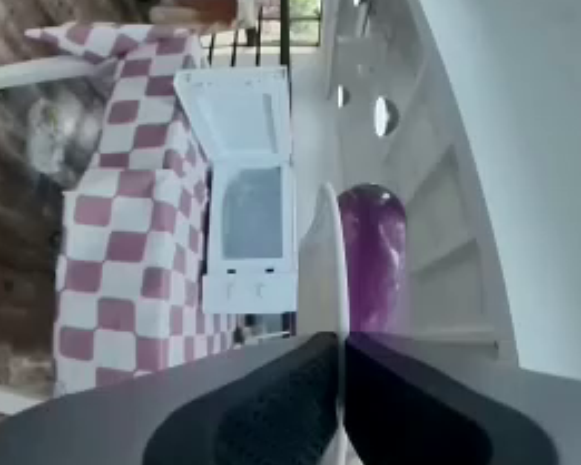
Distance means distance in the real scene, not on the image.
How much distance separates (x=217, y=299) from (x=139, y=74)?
622 mm

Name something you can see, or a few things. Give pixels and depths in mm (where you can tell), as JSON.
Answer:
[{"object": "microwave", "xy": [250, 214]}, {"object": "eggplant", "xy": [372, 259], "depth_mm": 140}]

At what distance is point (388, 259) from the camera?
140 millimetres

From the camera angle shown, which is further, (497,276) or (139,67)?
(497,276)

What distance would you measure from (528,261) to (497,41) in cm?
198.0

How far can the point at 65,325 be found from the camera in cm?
63.9

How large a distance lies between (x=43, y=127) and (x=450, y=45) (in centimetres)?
277.3

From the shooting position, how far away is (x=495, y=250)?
1.79m

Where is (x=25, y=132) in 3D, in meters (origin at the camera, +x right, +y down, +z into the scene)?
(-1.017, -0.334, 1.089)

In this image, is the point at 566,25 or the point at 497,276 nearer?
the point at 497,276

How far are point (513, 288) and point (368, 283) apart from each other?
2023mm

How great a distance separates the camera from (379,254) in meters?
0.14

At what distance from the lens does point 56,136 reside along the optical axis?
1.27 m

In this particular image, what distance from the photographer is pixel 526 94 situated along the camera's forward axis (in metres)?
2.11

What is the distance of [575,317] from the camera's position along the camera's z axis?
164.3cm

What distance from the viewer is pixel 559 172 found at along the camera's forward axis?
191.3cm

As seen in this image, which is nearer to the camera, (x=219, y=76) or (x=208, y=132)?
(x=219, y=76)

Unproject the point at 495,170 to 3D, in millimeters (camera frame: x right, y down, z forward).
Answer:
(1336, -375, 1920)
